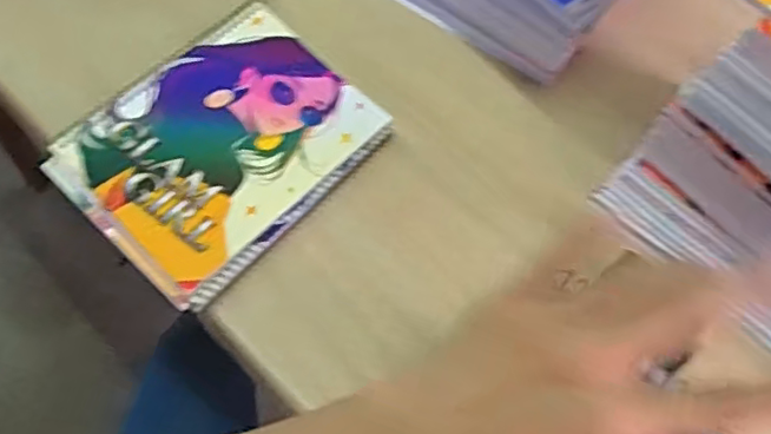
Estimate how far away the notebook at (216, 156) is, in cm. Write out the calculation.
Edges: (109, 243), (317, 56)
Actual span ~ 19.8 cm
Span in pixels = sqrt((317 - 109)**2 + (243 - 56)**2) = 280 px
Focal length ~ 720 px
Distance from the camera = focal length * actual span / span in pixels = 720 * 19.8 / 280 = 50.9 cm
